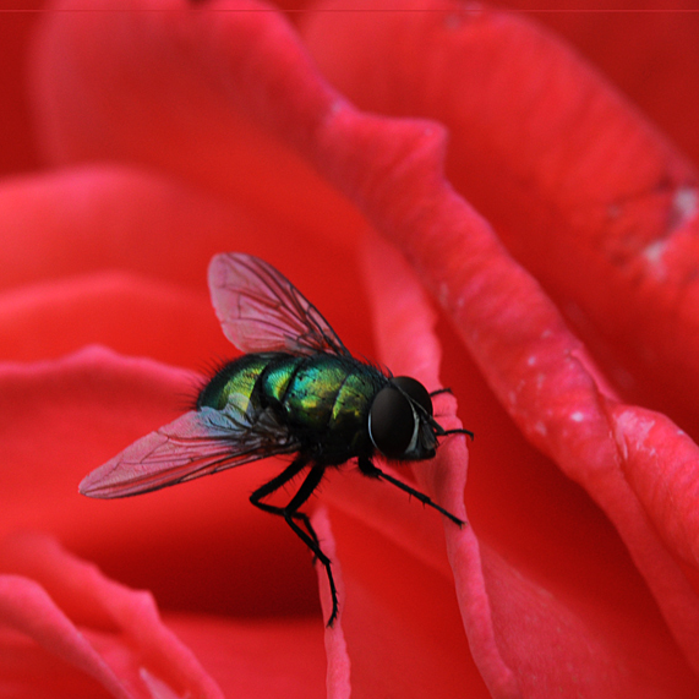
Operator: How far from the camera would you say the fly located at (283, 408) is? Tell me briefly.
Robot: 52 mm.
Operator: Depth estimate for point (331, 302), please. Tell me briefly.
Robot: Maybe 58 mm.
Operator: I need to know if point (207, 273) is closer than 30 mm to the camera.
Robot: No.
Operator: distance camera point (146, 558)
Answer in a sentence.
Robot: The depth is 54 mm.
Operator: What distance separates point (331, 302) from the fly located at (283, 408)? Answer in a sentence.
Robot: They're about 7 mm apart.
